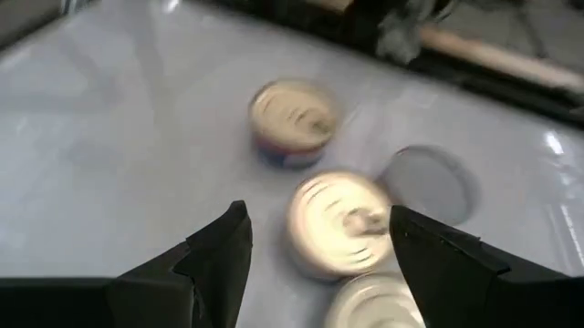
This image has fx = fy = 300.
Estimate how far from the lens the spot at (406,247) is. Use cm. Approx. 9.2 cm.
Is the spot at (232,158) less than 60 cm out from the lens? Yes.
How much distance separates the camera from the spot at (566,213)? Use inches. Approx. 12.6 in.
